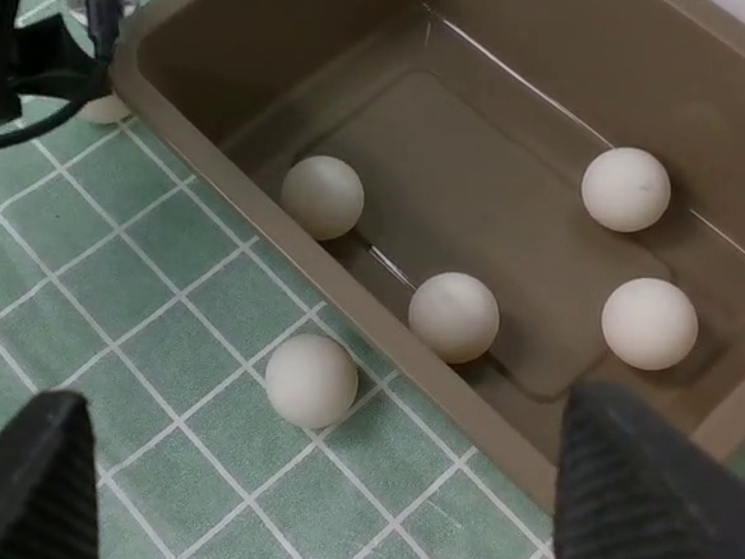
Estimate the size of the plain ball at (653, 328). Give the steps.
Physical span ≈ 4.0 cm
Opposite edges: (615, 290), (684, 358)
Apparent span = √((684 - 615)² + (358 - 290)²) = 97 px
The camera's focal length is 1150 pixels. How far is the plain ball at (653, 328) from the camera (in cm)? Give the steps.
Distance = focal length · physical span / apparent span = 1150 · 4.0 / 97 = 47.4 cm
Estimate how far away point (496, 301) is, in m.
0.509
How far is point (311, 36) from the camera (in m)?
0.594
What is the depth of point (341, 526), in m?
0.483
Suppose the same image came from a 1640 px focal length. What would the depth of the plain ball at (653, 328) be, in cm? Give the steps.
Distance = focal length · physical span / apparent span = 1640 · 4.0 / 97 = 67.6 cm
